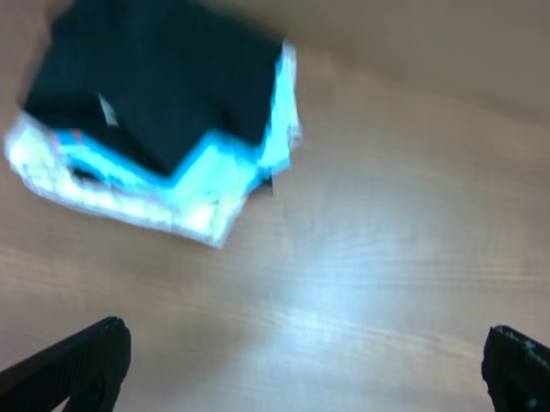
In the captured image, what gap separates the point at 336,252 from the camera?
48.8 cm

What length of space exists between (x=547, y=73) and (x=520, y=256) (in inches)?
10.16

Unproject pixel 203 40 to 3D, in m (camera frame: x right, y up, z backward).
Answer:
(-0.064, 0.151, -0.347)

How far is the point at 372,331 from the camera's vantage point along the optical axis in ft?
1.533

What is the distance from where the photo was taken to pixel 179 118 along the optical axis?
323 mm

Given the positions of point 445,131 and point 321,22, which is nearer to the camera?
point 321,22

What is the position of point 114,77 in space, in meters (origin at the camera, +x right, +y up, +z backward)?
(-0.133, 0.107, -0.321)

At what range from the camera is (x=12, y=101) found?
0.507m

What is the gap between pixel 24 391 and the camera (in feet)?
0.217

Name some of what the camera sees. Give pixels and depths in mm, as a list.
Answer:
- light-blue shirt [228,160]: 386 mm
- black garment [159,85]: 322 mm

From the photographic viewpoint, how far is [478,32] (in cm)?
43.5

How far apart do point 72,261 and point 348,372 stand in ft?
1.177

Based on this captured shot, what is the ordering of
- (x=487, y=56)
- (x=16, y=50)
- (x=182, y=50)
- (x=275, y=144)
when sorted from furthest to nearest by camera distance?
(x=16, y=50)
(x=487, y=56)
(x=275, y=144)
(x=182, y=50)

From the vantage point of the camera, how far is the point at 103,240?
0.471 metres

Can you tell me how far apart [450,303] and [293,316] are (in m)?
0.215

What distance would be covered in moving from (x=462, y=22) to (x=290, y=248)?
13.74 inches

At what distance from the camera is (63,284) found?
45.5 centimetres

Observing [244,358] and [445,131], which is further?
[445,131]
